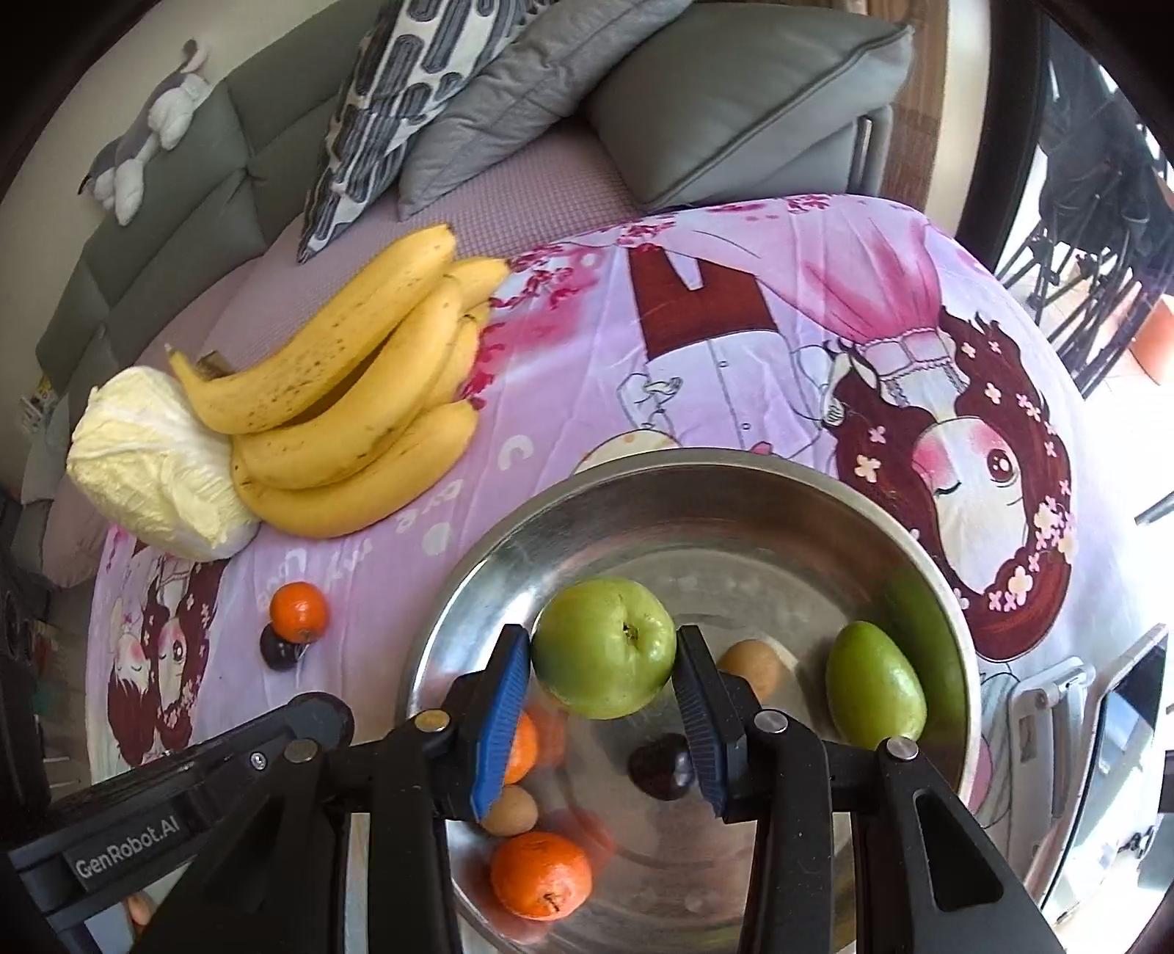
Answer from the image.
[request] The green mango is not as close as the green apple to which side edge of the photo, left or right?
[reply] left
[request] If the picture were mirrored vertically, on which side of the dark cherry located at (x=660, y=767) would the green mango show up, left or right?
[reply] right
